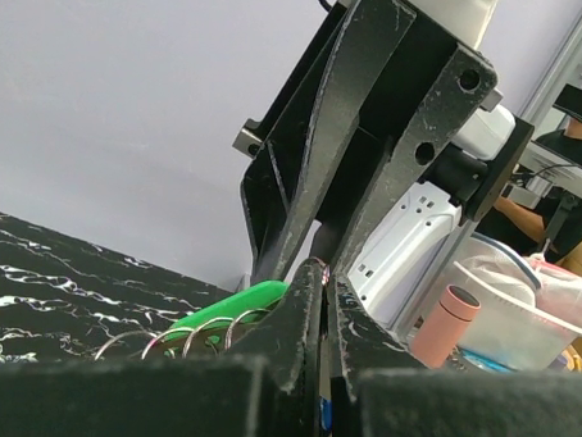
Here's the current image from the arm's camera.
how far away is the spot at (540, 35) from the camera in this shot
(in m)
0.733
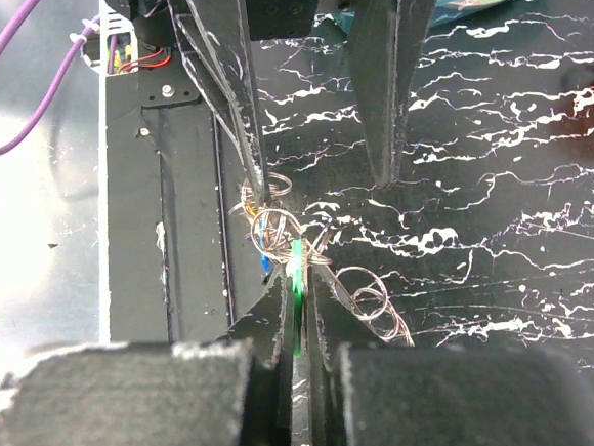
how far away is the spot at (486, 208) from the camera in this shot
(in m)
0.424
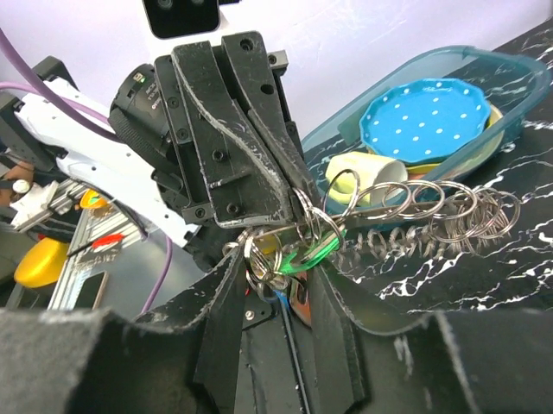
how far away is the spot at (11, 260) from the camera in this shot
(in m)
2.519
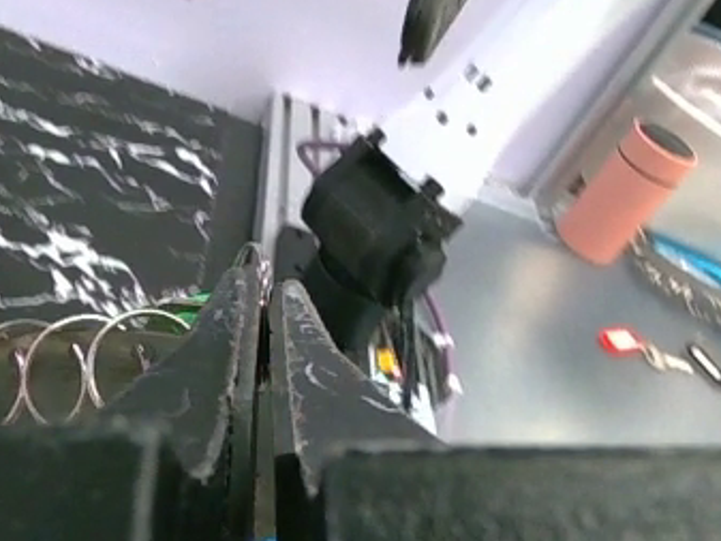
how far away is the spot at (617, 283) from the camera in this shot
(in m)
0.829
